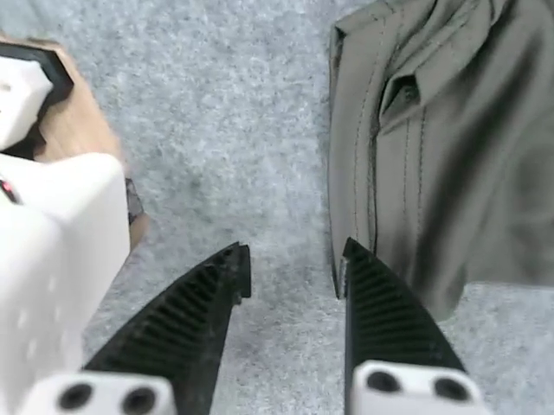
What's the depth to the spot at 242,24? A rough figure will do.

about 13 centimeters

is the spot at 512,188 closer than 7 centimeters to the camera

no

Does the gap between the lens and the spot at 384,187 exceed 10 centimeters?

yes

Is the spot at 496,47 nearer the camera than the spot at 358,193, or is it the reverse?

the spot at 496,47

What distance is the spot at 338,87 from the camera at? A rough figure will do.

about 14 centimeters

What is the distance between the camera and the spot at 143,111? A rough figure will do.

about 14 centimeters

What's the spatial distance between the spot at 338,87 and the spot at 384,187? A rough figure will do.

about 5 centimeters

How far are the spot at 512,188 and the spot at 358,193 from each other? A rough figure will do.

about 6 centimeters

